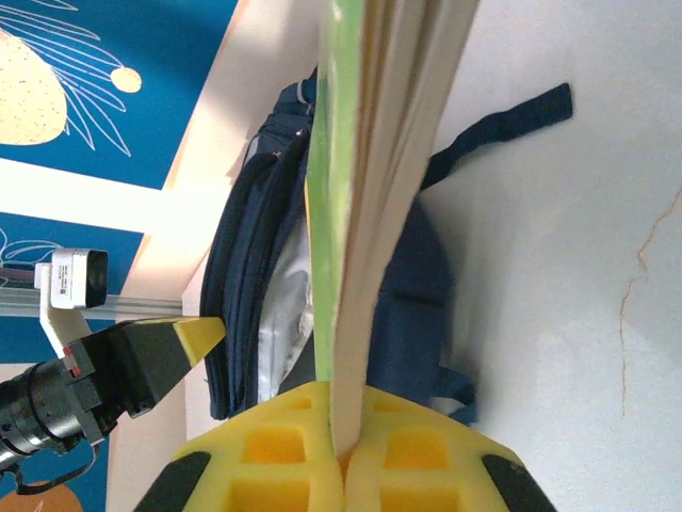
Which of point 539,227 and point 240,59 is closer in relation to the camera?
point 539,227

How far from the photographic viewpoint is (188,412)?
0.84 metres

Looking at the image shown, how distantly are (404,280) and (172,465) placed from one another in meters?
0.25

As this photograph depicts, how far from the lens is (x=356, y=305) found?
61 mm

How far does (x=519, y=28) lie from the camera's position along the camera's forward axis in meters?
0.31

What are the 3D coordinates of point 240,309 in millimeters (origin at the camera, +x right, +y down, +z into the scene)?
(-66, 36, 281)

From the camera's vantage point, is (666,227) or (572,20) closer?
(666,227)

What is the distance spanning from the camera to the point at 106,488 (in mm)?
762

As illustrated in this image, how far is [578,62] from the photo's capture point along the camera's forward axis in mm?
266

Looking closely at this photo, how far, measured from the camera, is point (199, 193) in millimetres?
717

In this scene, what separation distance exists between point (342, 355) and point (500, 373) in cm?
25.4

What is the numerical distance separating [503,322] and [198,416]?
26.58 inches

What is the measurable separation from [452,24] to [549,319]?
0.830 ft

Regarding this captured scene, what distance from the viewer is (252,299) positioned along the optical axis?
277 millimetres

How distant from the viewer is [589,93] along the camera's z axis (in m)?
0.26

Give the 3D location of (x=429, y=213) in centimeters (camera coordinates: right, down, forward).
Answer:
(7.8, -3.6, 35.7)

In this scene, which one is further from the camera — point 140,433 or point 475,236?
point 140,433
